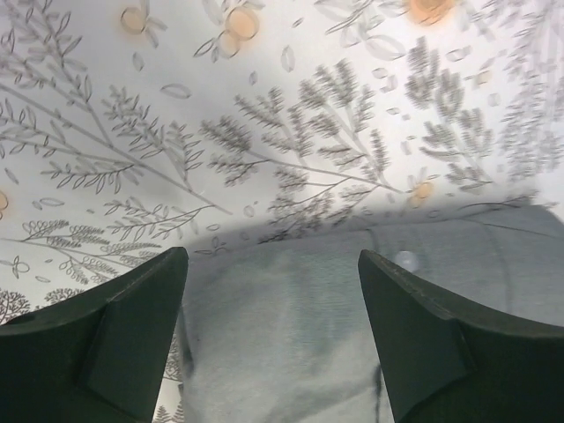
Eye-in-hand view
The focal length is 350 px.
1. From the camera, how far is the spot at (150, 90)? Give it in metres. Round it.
0.14 metres.
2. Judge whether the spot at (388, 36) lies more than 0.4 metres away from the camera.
nope
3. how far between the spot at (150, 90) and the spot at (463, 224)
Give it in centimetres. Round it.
Just about 19 centimetres.
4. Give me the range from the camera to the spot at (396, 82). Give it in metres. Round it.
About 0.17 metres from the camera.
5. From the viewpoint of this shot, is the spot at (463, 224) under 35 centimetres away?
yep
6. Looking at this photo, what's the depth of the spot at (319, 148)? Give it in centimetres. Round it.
It's about 18 centimetres away.
